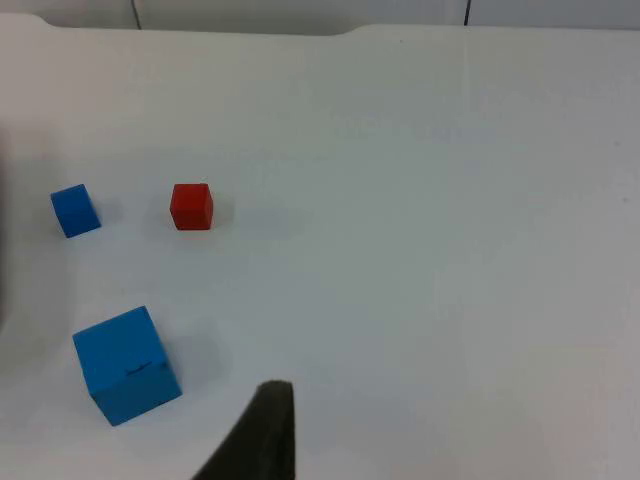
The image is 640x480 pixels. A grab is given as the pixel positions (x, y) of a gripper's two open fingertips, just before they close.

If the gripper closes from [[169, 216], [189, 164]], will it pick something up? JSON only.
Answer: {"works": false, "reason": "finger_hits_object"}

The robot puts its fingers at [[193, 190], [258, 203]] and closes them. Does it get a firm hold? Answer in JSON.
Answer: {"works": false, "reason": "slips"}

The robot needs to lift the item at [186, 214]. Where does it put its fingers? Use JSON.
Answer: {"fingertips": [[164, 213], [224, 213]]}

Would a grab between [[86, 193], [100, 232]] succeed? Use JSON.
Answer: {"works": true}

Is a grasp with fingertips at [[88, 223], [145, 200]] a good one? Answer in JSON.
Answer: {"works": false, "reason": "finger_hits_object"}

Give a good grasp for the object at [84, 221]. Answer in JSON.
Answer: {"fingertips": [[48, 227], [108, 207]]}

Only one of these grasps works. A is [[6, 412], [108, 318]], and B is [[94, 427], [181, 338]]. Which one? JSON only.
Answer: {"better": "B", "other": "slips"}

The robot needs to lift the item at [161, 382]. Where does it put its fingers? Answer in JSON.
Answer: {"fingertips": [[78, 395], [181, 347]]}

